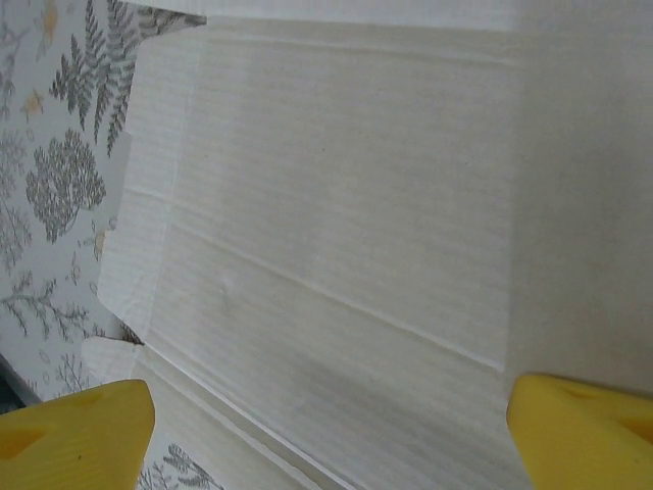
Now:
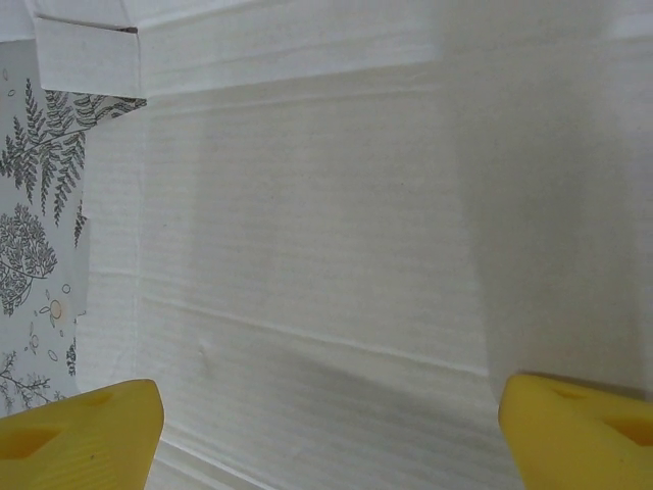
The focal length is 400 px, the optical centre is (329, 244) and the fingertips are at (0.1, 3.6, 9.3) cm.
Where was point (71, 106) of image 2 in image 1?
[136, 29]
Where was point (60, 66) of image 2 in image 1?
out of view
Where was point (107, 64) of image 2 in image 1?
out of view
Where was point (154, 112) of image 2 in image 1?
[213, 34]
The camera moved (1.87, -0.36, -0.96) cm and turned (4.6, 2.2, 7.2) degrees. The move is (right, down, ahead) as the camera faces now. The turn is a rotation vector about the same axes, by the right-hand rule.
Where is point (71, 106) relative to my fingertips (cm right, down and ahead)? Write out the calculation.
In image 1: (136, 29)
Lens distortion: small
With the camera's turn undone = (136, 29) rotated by (-4.6, -2.2, -7.2) degrees = (101, 91)
Parallax in x = 101 - 71 = 30 px
Pixels from centre = 101 - 329 = -228 px
Depth = (focal length × move right - pixels from centre × move ahead) / parallax = (400 × 1.87 - (-228) × (-0.96)) / 30 = (748 - 218.88) / 30 = 529.12 / 30 = 17.6 cm
Right of the camera ≈ -11.5 cm
Down from the camera ≈ -6.2 cm
From the fingertips = (right, down, depth) - fingertips = (-11.5, -6.2, 17.6) - (0.1, 3.6, 9.3) = (-11.6, -9.8, 8.3) cm
Between the fingers? no
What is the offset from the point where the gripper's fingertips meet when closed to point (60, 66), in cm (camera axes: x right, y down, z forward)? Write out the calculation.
In image 1: out of view, so can't triangulate
Depth by eye ≈ 14.1 cm
Right of the camera ≈ -9.6 cm
Down from the camera ≈ -6.4 cm
From the fingertips = (right, down, depth) - fingertips = (-9.6, -6.4, 14.1) - (0.1, 3.6, 9.3) = (-9.7, -10.0, 4.8) cm
Between the fingers? no
